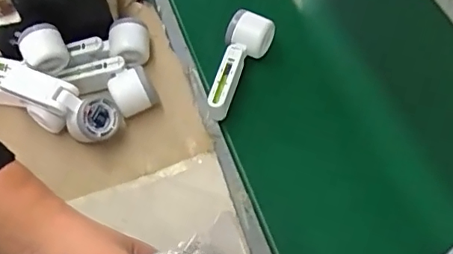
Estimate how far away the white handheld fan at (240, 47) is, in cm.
71.1
